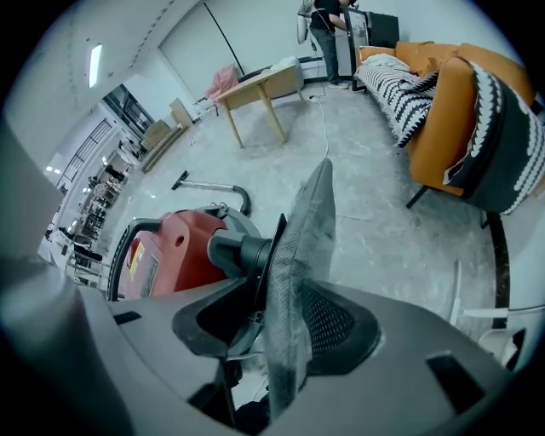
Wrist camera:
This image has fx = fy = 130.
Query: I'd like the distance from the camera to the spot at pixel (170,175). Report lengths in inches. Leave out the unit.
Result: 59.2
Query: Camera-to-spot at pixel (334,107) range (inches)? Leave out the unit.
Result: 36.4
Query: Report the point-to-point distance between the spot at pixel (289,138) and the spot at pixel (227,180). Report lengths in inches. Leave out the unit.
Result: 22.0
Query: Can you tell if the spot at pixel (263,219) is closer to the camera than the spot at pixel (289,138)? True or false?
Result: true
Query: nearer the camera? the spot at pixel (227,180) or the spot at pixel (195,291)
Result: spot at pixel (195,291)
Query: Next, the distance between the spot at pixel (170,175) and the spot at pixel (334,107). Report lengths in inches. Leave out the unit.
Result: 84.9
